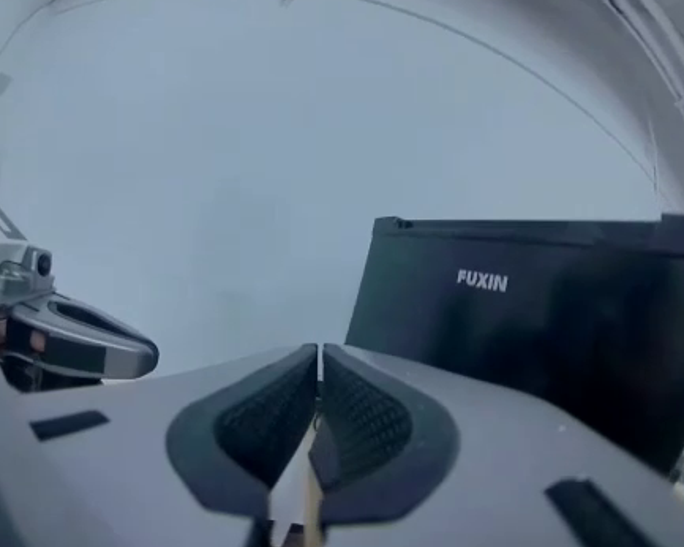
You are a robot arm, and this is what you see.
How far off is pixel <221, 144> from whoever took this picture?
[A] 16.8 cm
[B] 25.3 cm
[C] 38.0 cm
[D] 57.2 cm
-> [D] 57.2 cm
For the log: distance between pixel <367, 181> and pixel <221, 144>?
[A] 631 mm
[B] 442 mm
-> [B] 442 mm
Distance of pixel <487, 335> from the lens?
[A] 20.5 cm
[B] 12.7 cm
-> [A] 20.5 cm
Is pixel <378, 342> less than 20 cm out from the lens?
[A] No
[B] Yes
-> [A] No
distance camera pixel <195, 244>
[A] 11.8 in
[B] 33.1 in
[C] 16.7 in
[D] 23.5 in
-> [D] 23.5 in
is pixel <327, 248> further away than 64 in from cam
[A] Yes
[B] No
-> [B] No
